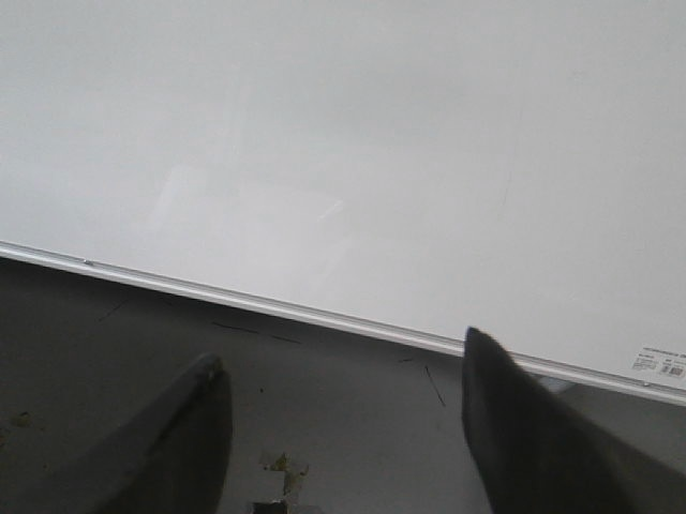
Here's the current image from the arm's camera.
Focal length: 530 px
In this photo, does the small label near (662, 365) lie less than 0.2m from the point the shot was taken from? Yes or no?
No
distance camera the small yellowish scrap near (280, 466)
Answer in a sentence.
As far as I can tell, the small yellowish scrap near (280, 466) is 1.080m from the camera.
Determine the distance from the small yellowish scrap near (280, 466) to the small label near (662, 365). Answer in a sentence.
The distance separating the small yellowish scrap near (280, 466) and the small label near (662, 365) is roughly 0.821m.
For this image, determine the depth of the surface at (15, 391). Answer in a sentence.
Relative to the camera, the surface at (15, 391) sits at a depth of 1.119m.
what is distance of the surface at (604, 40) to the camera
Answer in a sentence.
The range from the camera to the surface at (604, 40) is 0.333m.
